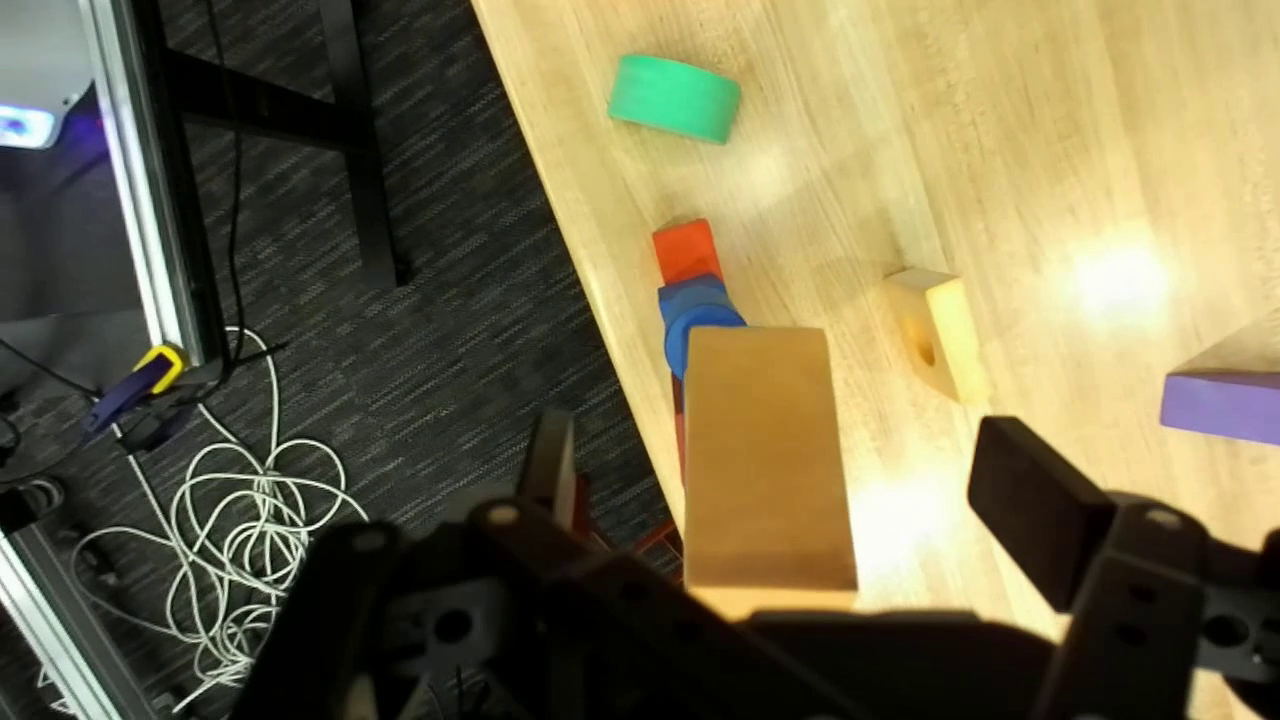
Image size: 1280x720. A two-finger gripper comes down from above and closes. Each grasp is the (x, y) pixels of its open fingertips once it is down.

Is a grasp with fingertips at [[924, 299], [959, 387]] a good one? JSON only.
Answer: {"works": false, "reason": "too_narrow"}

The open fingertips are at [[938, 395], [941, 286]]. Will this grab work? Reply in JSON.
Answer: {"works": false, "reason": "finger_hits_object"}

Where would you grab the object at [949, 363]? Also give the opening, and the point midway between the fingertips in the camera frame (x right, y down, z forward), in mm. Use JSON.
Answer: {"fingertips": [[902, 353], [975, 311]], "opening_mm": 51, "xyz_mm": [188, -17, 463]}

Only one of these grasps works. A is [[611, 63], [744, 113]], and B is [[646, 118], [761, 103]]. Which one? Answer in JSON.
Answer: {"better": "A", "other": "finger_hits_object"}

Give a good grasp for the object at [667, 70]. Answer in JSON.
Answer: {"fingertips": [[662, 150], [683, 55]]}

